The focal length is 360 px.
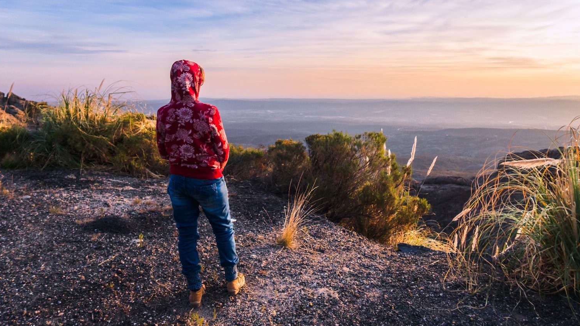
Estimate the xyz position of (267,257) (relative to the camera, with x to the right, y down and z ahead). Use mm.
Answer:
(-244, 1049, 3984)

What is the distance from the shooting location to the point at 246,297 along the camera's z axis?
314cm

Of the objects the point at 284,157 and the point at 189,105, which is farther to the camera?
the point at 284,157

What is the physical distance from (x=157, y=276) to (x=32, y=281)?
40.6 inches

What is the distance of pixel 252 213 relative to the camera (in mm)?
5376

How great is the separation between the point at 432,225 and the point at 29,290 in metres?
10.1

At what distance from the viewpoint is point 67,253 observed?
3.69 metres

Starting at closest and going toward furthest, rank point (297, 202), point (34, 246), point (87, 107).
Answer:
1. point (34, 246)
2. point (297, 202)
3. point (87, 107)

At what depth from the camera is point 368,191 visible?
19.0 feet

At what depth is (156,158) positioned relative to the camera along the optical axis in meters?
6.95

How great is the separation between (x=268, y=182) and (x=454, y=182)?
748 cm

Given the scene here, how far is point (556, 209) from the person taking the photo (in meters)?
3.14

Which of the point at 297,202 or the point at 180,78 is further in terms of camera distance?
the point at 297,202

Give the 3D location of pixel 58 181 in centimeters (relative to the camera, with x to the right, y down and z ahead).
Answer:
(-372, 30, 581)

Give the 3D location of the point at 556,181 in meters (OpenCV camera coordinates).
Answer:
(2.37, 0.16, 3.18)

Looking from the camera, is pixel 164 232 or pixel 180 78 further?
pixel 164 232

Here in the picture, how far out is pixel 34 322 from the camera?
2667 millimetres

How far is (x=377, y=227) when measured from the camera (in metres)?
5.94

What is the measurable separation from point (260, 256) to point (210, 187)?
1.53m

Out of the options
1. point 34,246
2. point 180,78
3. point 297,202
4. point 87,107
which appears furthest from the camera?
point 87,107

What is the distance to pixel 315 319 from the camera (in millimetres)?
2880

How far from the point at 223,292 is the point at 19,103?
13274 millimetres

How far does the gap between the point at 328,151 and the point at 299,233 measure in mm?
2066
